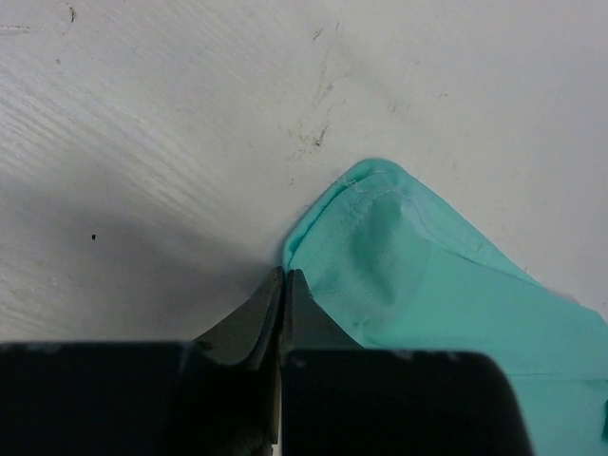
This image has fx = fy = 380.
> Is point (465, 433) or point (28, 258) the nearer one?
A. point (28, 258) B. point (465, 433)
B.
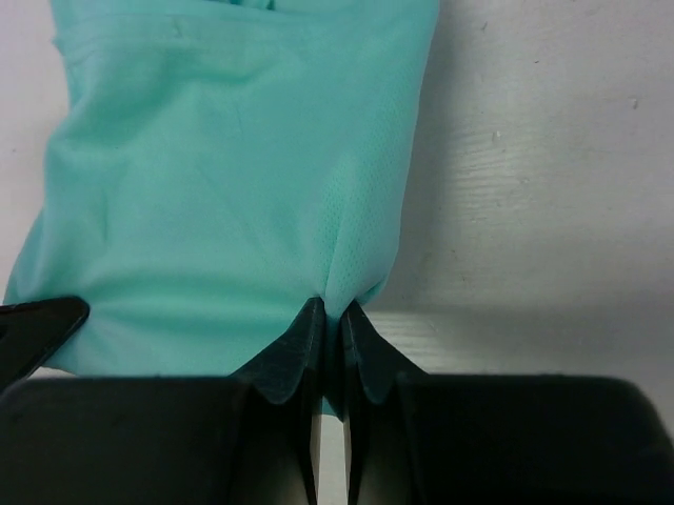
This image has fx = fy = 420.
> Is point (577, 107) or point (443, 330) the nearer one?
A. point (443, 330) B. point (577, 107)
B.
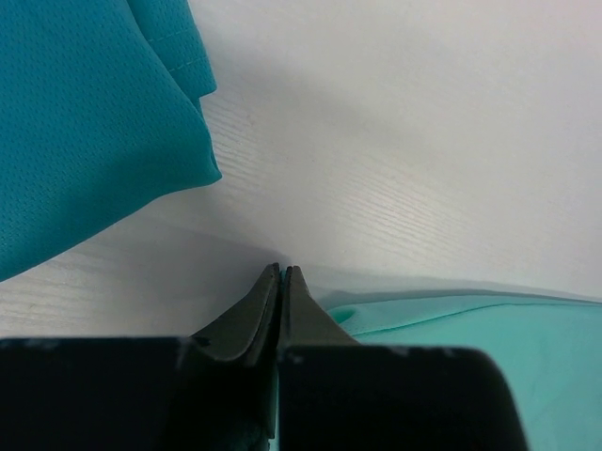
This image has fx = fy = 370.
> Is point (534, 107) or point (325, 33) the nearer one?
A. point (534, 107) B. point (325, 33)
B.
